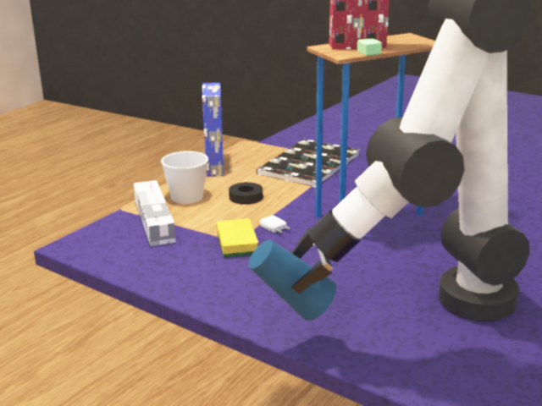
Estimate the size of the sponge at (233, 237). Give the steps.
True size: about 6.2 cm
Endpoints: (218, 239), (255, 236)
Apparent size = sqrt((255 - 218)^2 + (239 - 236)^2) = 37 px
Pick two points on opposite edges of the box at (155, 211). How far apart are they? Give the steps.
True size: about 5.1 cm
Endpoints: (140, 217), (168, 208)
Apparent size = sqrt((168 - 140)^2 + (217 - 208)^2) = 29 px
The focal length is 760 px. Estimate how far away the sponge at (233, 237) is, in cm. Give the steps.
Depth = focal length * true size / apparent size = 760 * 6.2 / 37 = 127.4 cm
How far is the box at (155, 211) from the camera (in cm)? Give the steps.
Depth = focal length * true size / apparent size = 760 * 5.1 / 29 = 133.7 cm
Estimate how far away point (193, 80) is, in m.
4.519
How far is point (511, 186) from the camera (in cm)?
153.4
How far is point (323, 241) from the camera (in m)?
0.969
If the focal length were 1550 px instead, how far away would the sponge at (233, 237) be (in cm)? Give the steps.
Depth = focal length * true size / apparent size = 1550 * 6.2 / 37 = 259.7 cm
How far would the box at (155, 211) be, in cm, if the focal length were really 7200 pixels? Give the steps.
Depth = focal length * true size / apparent size = 7200 * 5.1 / 29 = 1266.2 cm
